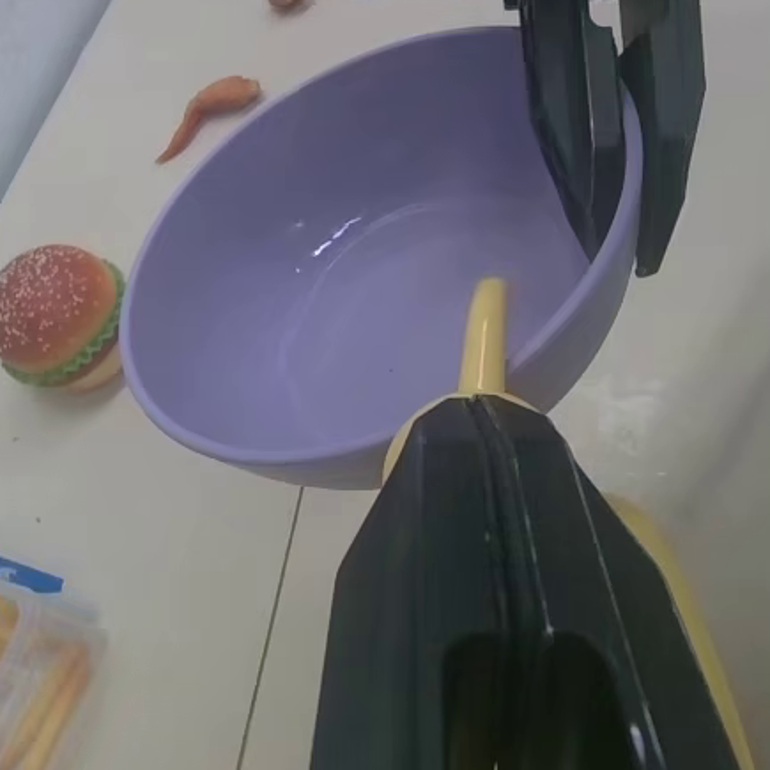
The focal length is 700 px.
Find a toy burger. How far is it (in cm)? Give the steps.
Location: (52, 319)
Edge pixels: (48, 387), (54, 245)
Span in pixels = sqrt((54 - 48)^2 + (387 - 245)^2) = 142 px
True span: about 7.8 cm
Depth = focal length * true span / span in pixels = 700 * 7.8 / 142 = 38.5 cm
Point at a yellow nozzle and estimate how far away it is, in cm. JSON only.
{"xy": [482, 328], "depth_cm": 11.5}
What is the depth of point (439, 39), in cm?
17.7
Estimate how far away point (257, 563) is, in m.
0.307
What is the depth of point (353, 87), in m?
0.192
